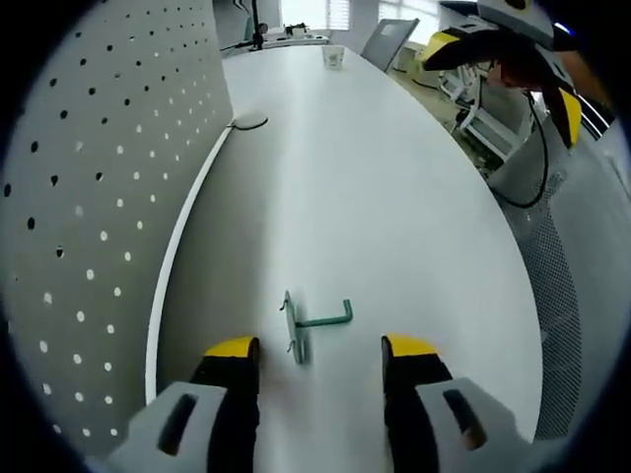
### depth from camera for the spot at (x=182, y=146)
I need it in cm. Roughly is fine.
Maybe 16 cm.

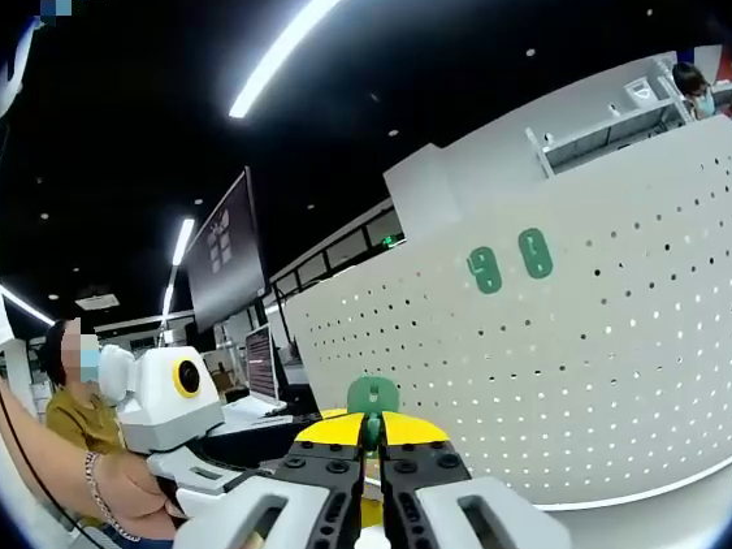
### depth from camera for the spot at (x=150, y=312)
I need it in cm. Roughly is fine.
Maybe 456 cm.

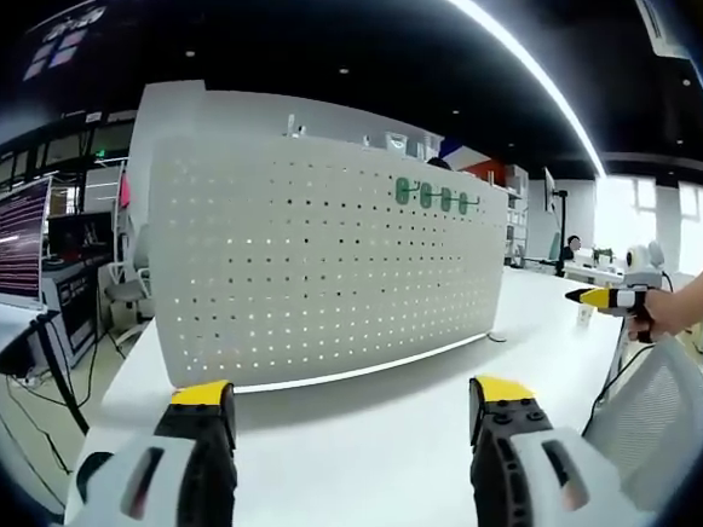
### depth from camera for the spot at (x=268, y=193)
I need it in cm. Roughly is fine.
Maybe 31 cm.

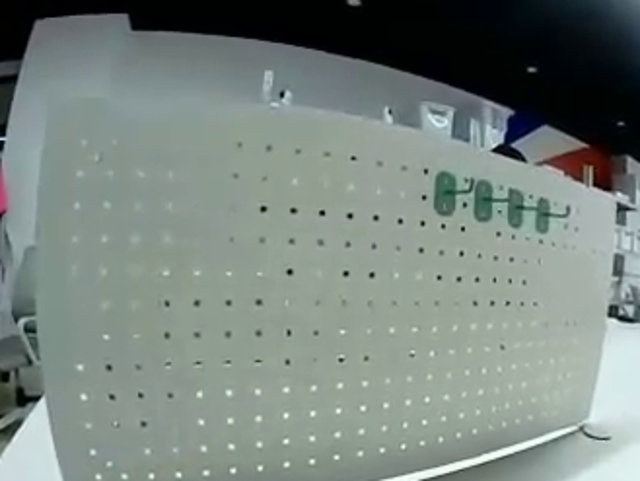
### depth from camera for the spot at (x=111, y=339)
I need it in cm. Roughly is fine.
Maybe 30 cm.

